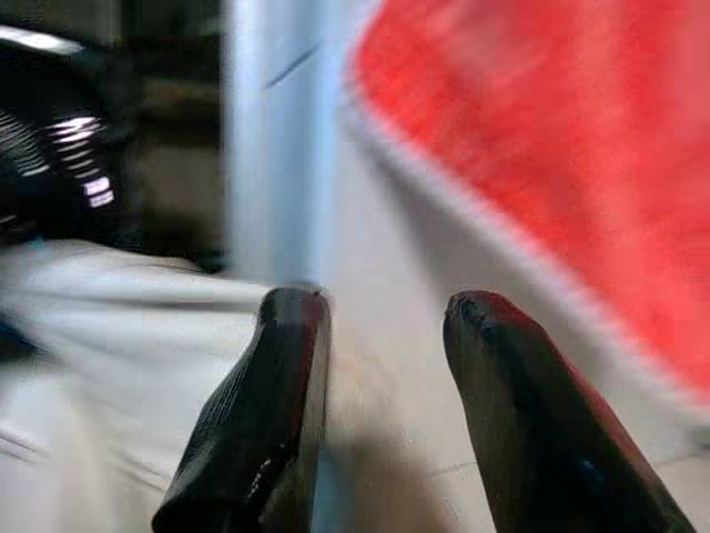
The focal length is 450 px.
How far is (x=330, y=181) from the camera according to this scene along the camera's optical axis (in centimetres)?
25.1

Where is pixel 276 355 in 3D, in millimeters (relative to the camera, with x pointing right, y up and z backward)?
(-12, -14, -69)

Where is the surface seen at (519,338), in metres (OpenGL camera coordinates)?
(0.028, -0.012, -0.073)

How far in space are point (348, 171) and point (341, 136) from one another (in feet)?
0.065

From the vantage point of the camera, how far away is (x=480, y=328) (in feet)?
0.262

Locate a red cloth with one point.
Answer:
(556, 144)

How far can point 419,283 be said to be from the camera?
280 millimetres

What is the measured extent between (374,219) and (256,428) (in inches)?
8.36

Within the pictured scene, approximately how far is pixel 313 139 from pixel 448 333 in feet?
0.575

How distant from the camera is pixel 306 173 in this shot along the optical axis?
0.836ft

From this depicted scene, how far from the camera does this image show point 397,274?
27.4 centimetres

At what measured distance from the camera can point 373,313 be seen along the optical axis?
0.897 feet

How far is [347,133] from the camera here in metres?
0.248

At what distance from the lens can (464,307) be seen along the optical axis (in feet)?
0.310

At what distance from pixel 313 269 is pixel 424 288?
0.072 metres
